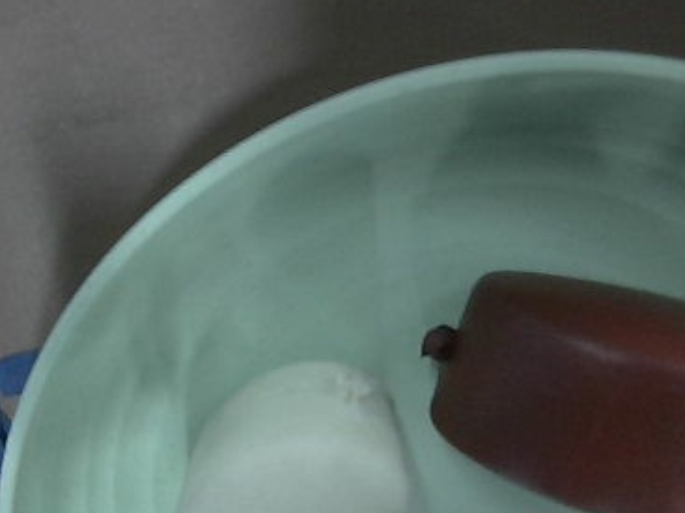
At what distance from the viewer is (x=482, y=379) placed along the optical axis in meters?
0.16

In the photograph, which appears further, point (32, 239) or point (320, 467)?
point (32, 239)

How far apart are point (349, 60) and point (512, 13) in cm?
3.1

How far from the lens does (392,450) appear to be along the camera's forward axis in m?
0.15

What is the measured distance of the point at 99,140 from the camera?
16.4 cm

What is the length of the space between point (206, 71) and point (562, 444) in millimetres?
92

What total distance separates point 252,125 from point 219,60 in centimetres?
1.4

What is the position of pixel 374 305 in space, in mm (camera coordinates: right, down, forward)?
(6, 10, 177)

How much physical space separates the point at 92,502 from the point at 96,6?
0.10 metres

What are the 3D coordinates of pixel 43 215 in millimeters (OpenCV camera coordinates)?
(-59, -8, 168)

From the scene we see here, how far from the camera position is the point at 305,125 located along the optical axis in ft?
0.46

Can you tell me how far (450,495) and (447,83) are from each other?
98 millimetres

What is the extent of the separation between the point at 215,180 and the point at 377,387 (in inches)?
2.22

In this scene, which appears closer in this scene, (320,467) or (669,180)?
(320,467)

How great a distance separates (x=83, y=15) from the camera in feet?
0.51

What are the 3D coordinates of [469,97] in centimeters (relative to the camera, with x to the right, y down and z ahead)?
(2.1, -2.6, 14.8)

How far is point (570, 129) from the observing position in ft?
0.53

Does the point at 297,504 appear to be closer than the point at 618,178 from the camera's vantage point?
Yes

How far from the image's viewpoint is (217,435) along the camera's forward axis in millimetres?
161

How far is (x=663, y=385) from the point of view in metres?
0.14

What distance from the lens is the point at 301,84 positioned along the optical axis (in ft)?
0.54
